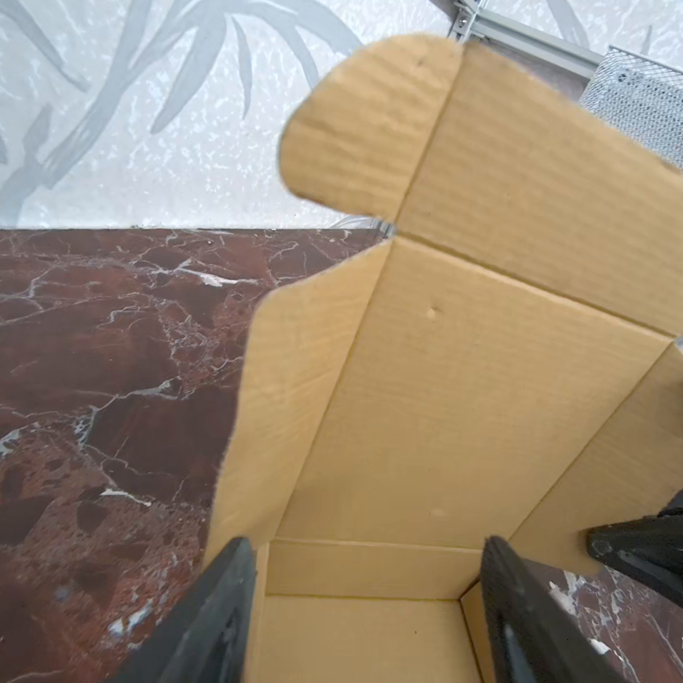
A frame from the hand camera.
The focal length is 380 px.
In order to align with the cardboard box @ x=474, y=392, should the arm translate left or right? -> Right
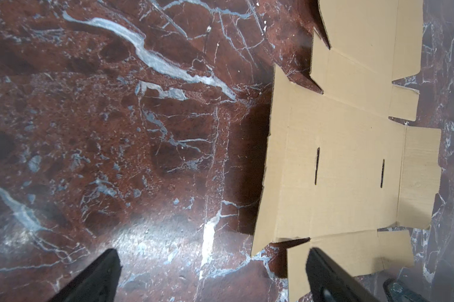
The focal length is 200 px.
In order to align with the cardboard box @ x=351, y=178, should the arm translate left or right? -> Right
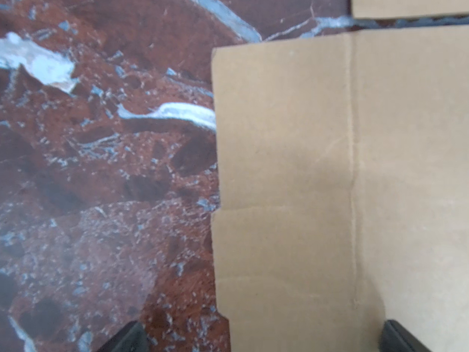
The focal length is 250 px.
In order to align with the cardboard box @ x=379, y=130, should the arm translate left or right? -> Right
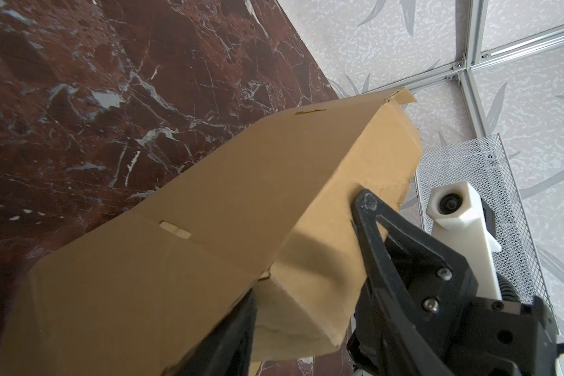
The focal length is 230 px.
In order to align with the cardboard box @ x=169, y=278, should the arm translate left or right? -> Left
